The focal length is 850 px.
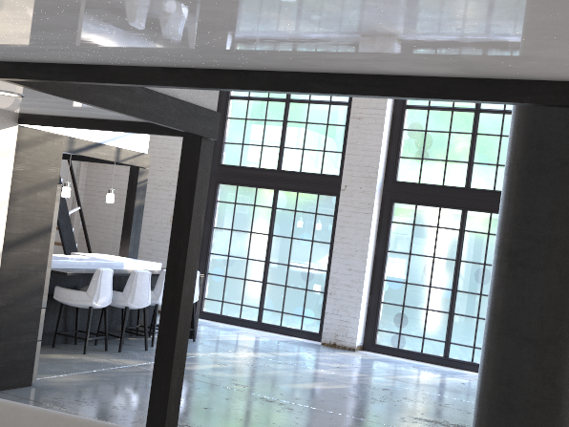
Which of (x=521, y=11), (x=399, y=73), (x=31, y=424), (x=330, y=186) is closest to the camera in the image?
(x=521, y=11)

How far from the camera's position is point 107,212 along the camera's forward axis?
14339 millimetres

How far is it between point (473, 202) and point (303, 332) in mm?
3229

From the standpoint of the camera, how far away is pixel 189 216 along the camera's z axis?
5831 mm

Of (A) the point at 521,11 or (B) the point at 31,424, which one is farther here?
(B) the point at 31,424

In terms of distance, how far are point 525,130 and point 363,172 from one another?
8509mm

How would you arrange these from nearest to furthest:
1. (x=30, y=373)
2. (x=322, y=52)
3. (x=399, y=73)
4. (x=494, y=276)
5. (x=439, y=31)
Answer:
(x=439, y=31)
(x=322, y=52)
(x=399, y=73)
(x=494, y=276)
(x=30, y=373)

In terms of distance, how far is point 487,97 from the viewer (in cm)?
304

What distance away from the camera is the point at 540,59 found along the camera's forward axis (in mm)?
2655

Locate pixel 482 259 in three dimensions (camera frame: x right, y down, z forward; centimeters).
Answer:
(274, 64, 1169)

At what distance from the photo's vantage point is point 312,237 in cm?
1289

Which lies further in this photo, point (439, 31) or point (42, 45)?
point (42, 45)

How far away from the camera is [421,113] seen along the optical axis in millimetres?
12248

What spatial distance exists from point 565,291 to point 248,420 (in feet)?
13.3

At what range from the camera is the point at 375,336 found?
40.3 feet

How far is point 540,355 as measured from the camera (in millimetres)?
3608

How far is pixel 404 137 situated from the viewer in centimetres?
1234

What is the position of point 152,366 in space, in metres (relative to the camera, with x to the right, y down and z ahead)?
(-1.40, 1.62, 8.99)

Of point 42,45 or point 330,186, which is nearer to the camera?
point 42,45

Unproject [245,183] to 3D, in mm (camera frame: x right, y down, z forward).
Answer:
(-612, -468, 13439)

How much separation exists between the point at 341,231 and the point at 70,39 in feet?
30.2

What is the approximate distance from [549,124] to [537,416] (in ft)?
4.11

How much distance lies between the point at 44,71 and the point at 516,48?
2.36m
